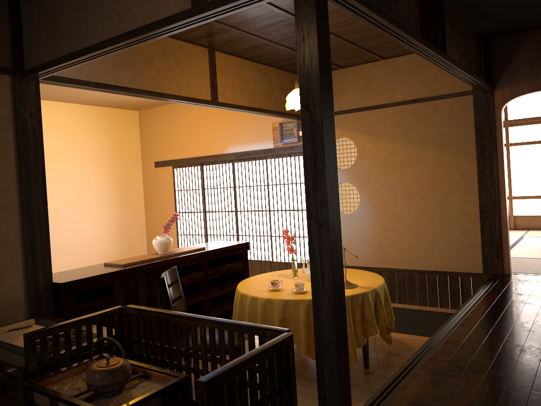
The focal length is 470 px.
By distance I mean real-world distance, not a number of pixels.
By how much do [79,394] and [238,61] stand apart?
13.2 feet

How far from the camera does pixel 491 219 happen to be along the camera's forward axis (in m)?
5.17

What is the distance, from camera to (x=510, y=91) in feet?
16.4

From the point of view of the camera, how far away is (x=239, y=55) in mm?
5243

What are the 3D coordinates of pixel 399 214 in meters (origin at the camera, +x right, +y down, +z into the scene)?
(1.59, 0.31, 5.78)

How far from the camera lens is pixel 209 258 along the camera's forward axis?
460cm

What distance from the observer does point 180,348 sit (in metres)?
2.46

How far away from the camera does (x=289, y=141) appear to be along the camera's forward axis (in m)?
6.64

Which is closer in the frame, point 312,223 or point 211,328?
point 312,223

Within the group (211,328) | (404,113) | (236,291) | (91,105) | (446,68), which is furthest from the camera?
(91,105)

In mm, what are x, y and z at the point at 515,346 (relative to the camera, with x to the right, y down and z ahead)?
(1586, 1014, 3026)

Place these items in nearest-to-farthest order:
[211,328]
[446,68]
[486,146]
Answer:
[211,328] < [446,68] < [486,146]

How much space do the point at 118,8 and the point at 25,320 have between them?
6.59 ft

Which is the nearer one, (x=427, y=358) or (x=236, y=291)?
(x=427, y=358)

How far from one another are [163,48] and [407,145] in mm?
3062

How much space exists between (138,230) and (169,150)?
1562 mm

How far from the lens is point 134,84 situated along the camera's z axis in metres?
4.09

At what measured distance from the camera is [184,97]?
456 cm

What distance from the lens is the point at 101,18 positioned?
2778 millimetres

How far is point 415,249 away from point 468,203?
835 mm

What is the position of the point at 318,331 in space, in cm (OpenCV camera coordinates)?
(21, 60, 200)

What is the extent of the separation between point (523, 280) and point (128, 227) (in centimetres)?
615
